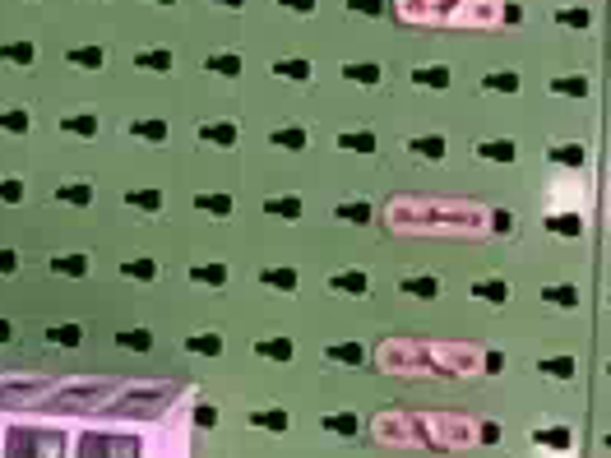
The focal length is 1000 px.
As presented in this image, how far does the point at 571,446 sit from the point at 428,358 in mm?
117

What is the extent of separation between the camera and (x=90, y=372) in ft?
2.347

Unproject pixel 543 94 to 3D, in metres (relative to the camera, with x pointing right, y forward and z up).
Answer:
(0.170, 0.704, 0.096)

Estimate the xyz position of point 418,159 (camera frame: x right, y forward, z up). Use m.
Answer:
(0.081, 0.707, 0.050)

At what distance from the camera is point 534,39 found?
0.704 metres

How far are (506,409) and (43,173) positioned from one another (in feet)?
1.205

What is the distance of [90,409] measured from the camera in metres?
0.609

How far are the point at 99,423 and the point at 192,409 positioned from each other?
14.1cm

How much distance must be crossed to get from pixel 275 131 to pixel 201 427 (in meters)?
0.218

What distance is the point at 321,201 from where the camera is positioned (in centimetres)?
71.0

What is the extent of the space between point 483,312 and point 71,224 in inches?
11.73

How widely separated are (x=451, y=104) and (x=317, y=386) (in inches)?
8.70

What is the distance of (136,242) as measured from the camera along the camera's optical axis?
0.714 m

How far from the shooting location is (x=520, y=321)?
2.318 ft

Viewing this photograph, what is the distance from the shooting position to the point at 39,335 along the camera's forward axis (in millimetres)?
716

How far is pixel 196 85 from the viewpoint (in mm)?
712

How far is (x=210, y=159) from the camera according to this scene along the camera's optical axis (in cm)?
71.2

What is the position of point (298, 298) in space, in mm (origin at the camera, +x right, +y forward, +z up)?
(-4, 711, -48)
